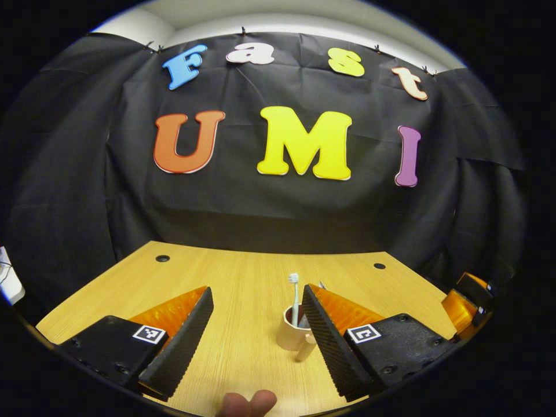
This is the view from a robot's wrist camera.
Tell me the distance between the desk at (239,278) and the toothbrush at (295,312).
Answer: about 26.9 cm
Tell me the distance between the spot at (349,139) and the beige cup at (292,337).
Answer: about 72.9 cm
Tell me the distance between the spot at (345,273) and the spot at (143,175).
Answer: about 85.2 cm
Tell me the distance between the spot at (235,306) and the spot at (281,176).
Answer: about 49.3 cm
Tell me the distance between the spot at (145,259) and the spot at (378,99).
Answer: about 119.4 cm
Which one's nearer, the spot at (143,175) or the desk at (239,278)?
Answer: the desk at (239,278)
